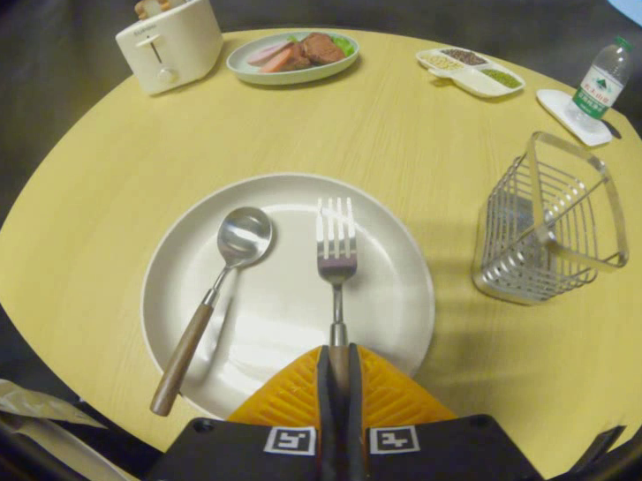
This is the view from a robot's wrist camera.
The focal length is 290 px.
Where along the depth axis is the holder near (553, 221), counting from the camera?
Estimated at 0.205 metres.
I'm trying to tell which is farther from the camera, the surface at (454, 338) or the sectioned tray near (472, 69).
I'd go with the sectioned tray near (472, 69).
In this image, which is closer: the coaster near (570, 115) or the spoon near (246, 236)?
The spoon.
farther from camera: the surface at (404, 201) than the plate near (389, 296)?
yes
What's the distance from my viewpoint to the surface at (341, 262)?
Depth: 0.173 metres.
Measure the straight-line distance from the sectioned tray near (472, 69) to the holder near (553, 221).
Looks like 0.328 metres.
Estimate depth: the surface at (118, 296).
I'd estimate 0.233 metres.
